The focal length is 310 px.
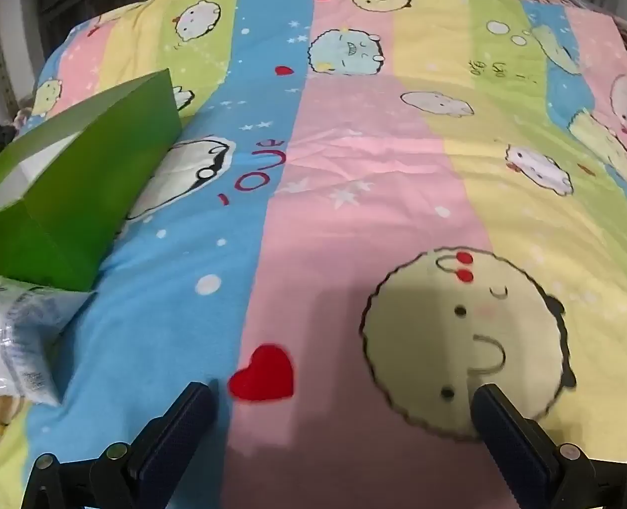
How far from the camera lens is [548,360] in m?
0.104

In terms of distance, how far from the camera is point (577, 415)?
0.278 feet

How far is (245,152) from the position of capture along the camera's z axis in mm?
211

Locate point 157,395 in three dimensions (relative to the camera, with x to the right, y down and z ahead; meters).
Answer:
(-0.071, 0.059, 0.112)

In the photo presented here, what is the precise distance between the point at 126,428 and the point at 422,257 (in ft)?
0.532

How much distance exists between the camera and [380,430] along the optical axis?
9.7 centimetres

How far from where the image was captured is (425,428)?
0.313 feet

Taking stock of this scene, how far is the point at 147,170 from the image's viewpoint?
0.197 meters

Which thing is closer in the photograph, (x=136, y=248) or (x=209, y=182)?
(x=136, y=248)

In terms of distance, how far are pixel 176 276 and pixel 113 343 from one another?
0.163 feet

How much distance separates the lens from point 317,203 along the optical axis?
0.170 meters

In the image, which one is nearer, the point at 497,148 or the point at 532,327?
the point at 532,327

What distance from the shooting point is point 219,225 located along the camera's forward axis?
0.166 m

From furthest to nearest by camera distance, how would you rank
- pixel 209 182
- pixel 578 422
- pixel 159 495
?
1. pixel 209 182
2. pixel 578 422
3. pixel 159 495

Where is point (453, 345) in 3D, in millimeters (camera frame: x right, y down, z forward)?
(59, 37, 115)

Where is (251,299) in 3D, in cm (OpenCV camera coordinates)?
(-2.8, 2.0, 13.7)

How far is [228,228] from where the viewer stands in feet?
0.539

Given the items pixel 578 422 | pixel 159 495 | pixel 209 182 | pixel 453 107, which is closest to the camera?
pixel 159 495

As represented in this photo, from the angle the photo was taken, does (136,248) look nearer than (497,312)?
No

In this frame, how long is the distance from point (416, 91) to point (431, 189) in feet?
0.496

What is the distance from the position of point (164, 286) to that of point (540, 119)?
372 mm

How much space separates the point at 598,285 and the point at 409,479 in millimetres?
158

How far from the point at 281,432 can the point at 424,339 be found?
0.069 meters
